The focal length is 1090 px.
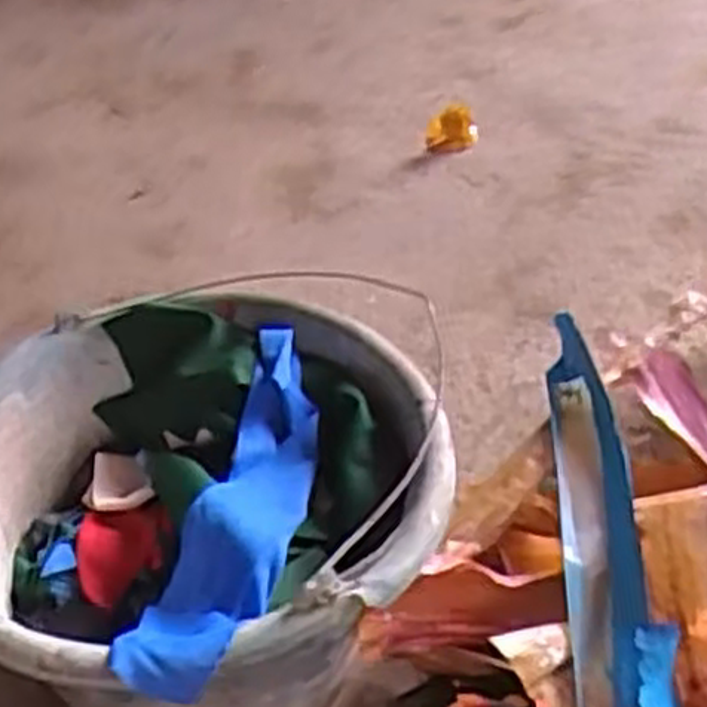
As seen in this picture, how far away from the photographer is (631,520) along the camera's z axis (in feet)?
1.943

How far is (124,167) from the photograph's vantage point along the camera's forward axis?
3.167 ft

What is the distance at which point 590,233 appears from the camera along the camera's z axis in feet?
3.062

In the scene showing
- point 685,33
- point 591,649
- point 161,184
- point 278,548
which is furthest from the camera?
point 685,33

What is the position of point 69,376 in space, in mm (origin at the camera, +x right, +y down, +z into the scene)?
(-161, 13, 604)

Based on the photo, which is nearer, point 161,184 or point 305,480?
point 305,480

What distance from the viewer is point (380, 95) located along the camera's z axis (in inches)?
43.79

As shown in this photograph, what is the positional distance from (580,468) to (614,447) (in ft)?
0.074

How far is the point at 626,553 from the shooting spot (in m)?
0.588

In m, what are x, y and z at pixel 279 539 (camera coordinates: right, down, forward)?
(-0.035, 0.089, 0.518)

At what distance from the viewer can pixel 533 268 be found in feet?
2.953

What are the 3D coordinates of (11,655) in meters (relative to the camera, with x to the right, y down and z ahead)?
(-0.140, 0.124, 0.439)

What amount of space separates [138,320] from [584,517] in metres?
0.270

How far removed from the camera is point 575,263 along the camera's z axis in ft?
2.946

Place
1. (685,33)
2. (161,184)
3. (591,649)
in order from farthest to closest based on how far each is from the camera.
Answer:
(685,33), (161,184), (591,649)

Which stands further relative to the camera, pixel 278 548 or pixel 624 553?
pixel 624 553

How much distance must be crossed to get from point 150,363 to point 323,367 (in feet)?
0.332

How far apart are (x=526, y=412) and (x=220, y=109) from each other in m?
0.469

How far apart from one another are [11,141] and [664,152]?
618 mm

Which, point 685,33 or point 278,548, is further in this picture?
point 685,33

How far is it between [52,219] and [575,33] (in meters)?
0.628

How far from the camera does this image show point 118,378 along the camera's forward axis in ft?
2.021

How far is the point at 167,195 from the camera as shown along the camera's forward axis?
96.5 cm
